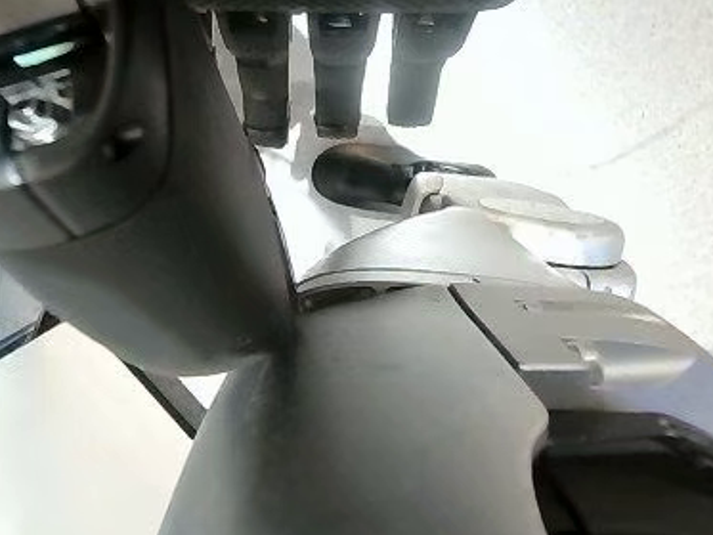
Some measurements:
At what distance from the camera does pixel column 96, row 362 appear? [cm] 69.1 cm
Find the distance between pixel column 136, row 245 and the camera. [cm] 5.8 cm
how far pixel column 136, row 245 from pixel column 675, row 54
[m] 0.735 m
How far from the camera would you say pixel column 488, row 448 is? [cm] 7.1 cm
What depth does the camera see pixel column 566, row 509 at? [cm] 6.4 cm
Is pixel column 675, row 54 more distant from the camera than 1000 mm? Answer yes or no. no
